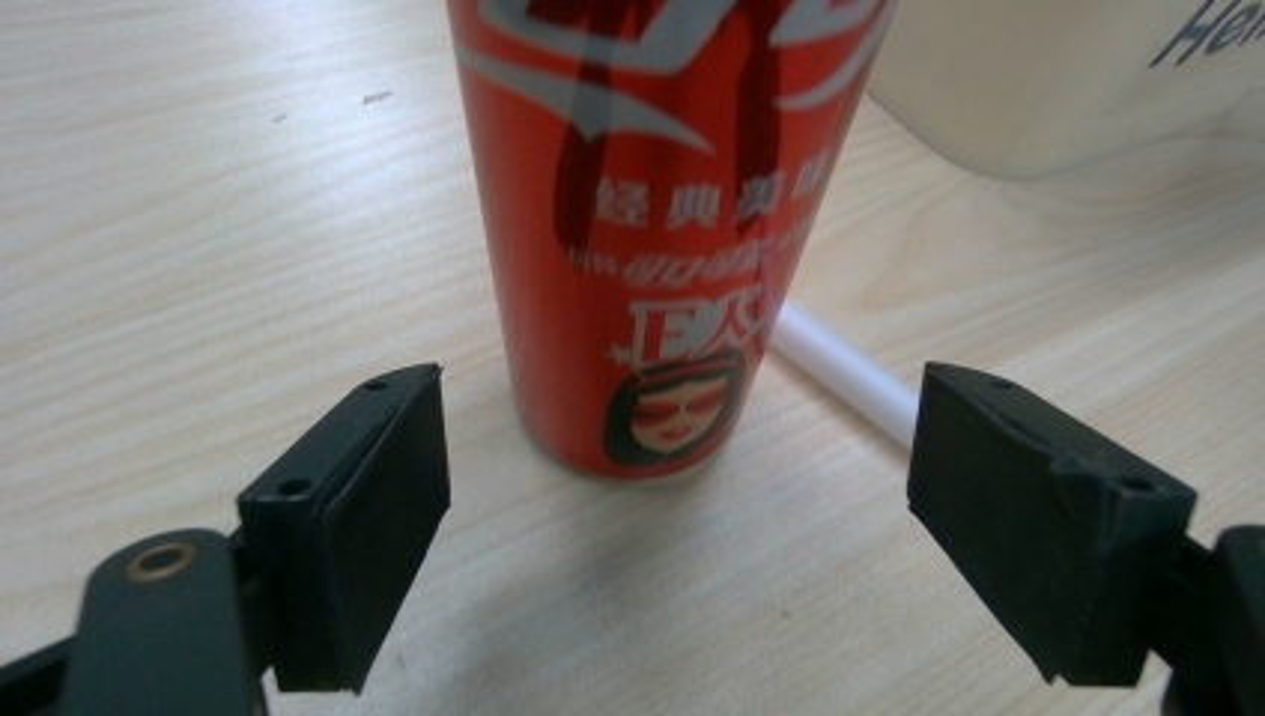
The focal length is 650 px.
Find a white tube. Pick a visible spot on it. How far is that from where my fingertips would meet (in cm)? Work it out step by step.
Where the fingertips would meet: at (687, 401), depth ≈ 11.4 cm
White tube: at (818, 350), depth ≈ 16.7 cm
Forward = object depth - fingertip depth = 16.7 - 11.4 = 5.3 cm
Right of the fingertips ≈ 3.8 cm
Down from the fingertips ≈ -1.0 cm
Total distance = √(forward² + right² + down²) = √(5.3² + 3.8² + (-1.0)²) = 6.6 cm
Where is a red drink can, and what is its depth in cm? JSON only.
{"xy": [660, 111], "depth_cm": 7.1}
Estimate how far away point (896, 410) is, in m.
0.156
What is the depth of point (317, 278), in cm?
17.8
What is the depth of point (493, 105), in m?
0.071
